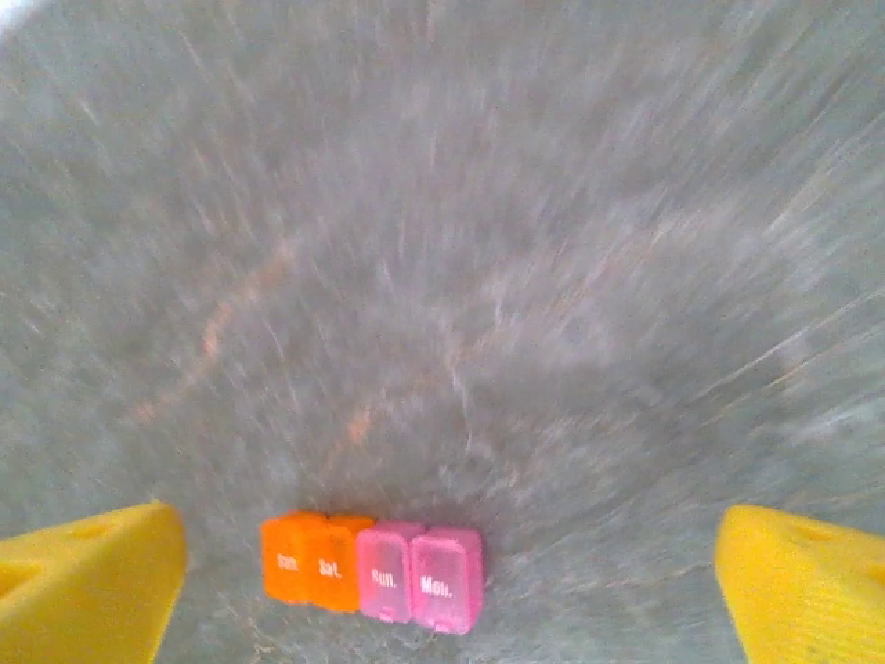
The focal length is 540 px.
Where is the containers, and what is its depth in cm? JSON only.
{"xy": [374, 572], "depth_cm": 25.0}
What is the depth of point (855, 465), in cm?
19.1
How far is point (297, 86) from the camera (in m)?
0.292
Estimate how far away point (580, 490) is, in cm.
23.2
